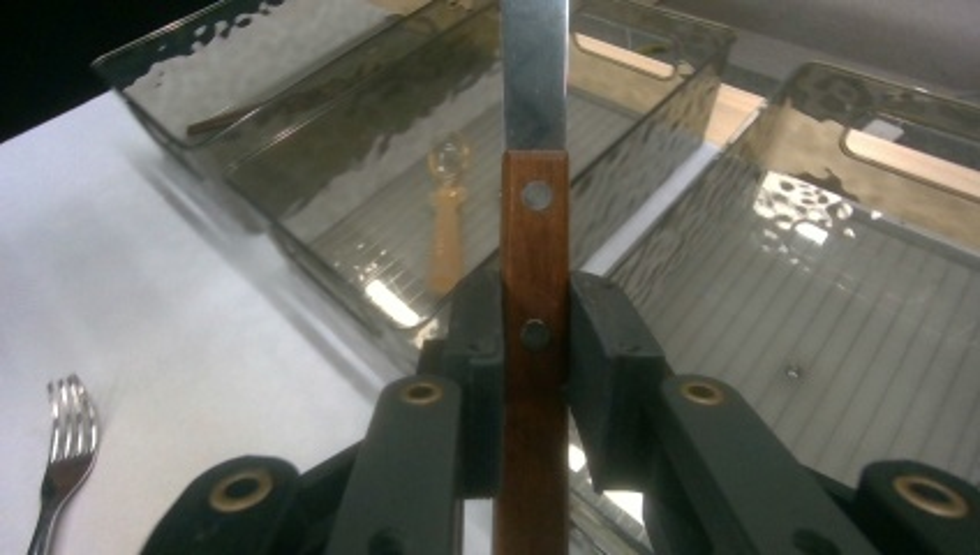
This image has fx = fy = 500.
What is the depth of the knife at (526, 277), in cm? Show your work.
Real size ≈ 1.1 cm
Endpoints: (502, 277), (567, 277)
Size in the image = 567 - 502 = 65 px
Distance from the camera = focal length * real size / size in the image = 500 * 1.1 / 65 = 8.5 cm
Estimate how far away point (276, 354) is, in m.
0.282
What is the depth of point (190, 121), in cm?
41.2
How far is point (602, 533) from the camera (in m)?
0.148
